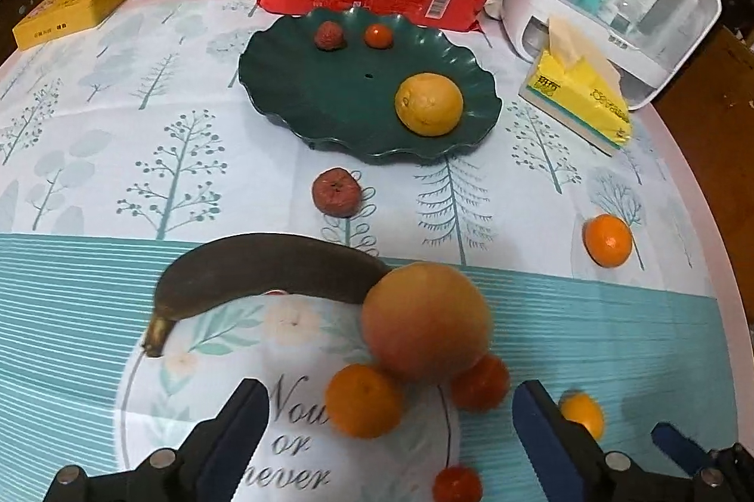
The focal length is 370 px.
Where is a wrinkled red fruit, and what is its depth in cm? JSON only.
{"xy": [336, 192], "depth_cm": 22.1}
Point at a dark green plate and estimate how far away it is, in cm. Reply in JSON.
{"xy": [333, 98], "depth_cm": 28.1}
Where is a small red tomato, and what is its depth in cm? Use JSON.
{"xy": [456, 490], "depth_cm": 17.1}
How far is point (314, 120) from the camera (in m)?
0.262
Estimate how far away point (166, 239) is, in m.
0.208
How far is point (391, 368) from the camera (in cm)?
17.5
